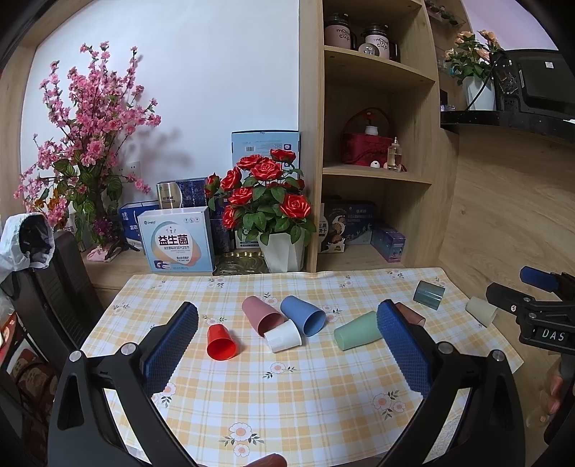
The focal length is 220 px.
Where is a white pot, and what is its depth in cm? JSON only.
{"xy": [284, 257], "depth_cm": 70.9}
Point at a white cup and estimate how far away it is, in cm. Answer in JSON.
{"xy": [282, 338], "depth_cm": 43.3}
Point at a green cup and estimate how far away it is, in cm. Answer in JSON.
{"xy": [360, 331], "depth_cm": 43.5}
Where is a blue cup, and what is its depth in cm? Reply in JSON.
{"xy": [306, 315], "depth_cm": 47.4}
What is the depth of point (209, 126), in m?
0.85
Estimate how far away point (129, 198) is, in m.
0.93
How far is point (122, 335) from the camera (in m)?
0.43
